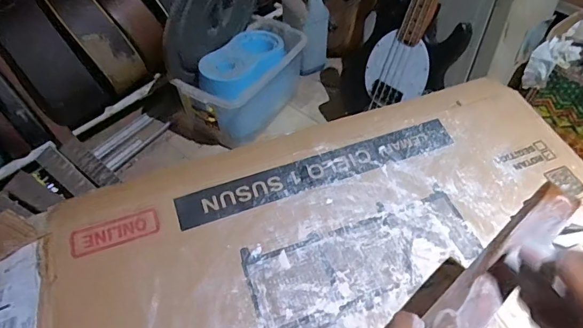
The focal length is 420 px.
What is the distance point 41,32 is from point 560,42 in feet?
4.92

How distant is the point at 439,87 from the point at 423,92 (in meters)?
0.04

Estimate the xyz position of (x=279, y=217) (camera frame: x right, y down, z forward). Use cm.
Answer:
(-1.9, 8.6, 67.3)

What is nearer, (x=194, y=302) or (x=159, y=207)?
(x=194, y=302)

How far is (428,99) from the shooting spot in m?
0.83

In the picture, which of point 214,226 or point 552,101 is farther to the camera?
point 552,101

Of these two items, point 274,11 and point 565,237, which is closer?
point 565,237

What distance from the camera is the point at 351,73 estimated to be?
1.47 metres

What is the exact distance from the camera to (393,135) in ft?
2.53

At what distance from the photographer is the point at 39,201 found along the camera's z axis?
1118 millimetres

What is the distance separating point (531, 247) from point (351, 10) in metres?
1.29

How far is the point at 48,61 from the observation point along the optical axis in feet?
3.77

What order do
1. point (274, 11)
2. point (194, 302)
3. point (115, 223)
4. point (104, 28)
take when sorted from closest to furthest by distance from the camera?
point (194, 302)
point (115, 223)
point (104, 28)
point (274, 11)

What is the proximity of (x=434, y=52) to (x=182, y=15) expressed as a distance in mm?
654

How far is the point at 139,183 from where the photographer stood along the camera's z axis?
0.73m

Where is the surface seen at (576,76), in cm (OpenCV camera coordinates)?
(76.2, -23.4, 110.9)

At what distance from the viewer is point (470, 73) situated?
1222 mm

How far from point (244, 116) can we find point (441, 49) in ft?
1.86

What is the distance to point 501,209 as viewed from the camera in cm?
68.9

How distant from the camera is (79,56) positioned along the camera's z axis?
111.4cm

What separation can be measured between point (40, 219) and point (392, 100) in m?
0.87

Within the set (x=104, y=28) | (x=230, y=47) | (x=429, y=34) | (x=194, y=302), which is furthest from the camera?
(x=230, y=47)

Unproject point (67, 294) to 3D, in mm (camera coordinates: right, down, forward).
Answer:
(-325, 189, 602)
